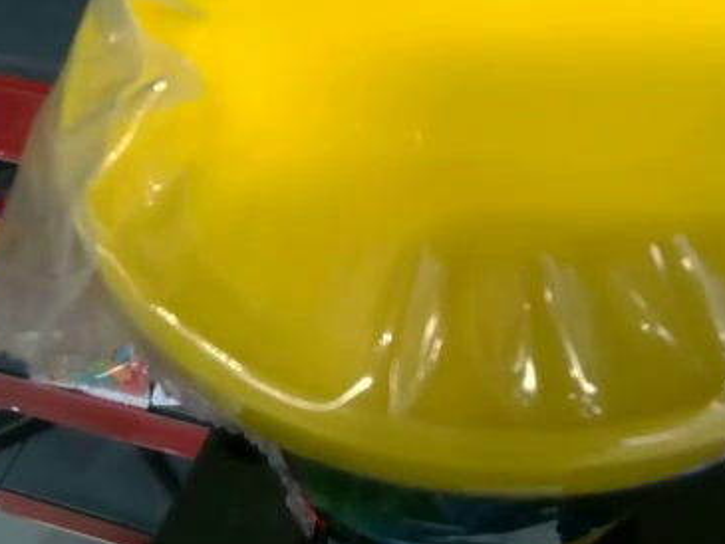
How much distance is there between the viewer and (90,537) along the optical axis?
3.477 feet

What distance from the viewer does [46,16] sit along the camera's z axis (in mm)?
330

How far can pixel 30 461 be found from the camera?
102.4 centimetres

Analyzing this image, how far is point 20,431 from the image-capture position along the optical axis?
103.6 centimetres

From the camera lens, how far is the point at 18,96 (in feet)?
1.000

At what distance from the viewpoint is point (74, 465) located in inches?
40.01
